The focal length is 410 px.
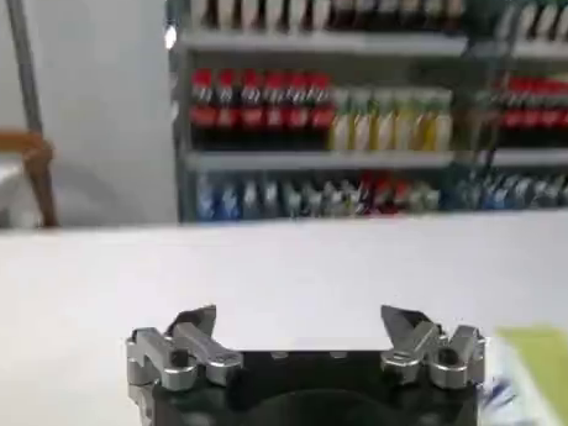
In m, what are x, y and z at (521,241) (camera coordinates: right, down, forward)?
(0.327, 0.039, 0.564)

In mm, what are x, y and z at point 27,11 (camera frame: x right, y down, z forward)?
(-994, -780, 1550)

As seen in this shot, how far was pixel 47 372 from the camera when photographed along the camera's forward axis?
30.7 cm

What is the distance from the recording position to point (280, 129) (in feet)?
4.292

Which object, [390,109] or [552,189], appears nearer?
[390,109]

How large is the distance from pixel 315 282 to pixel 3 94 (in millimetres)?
1764

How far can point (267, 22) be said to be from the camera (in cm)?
121.2

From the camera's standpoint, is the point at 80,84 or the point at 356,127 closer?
the point at 356,127

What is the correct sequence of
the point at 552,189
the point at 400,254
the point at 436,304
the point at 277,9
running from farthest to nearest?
the point at 552,189 → the point at 277,9 → the point at 400,254 → the point at 436,304

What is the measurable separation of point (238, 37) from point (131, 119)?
2.547ft

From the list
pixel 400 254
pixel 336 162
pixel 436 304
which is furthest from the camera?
pixel 336 162

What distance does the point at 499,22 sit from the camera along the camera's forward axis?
1186mm

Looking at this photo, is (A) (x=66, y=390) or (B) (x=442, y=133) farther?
(B) (x=442, y=133)

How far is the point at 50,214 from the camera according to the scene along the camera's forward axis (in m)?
1.359

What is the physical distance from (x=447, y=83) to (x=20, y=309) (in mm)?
1451

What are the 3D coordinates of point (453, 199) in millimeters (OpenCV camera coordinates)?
(600, -48, 1450)

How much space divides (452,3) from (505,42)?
8.27 inches

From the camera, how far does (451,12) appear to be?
1294 mm

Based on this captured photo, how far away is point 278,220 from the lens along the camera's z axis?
4.530 ft

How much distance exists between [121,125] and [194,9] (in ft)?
2.488

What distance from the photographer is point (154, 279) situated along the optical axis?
44.2 centimetres

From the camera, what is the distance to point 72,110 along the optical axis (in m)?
1.691

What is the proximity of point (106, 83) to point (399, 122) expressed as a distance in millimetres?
1186
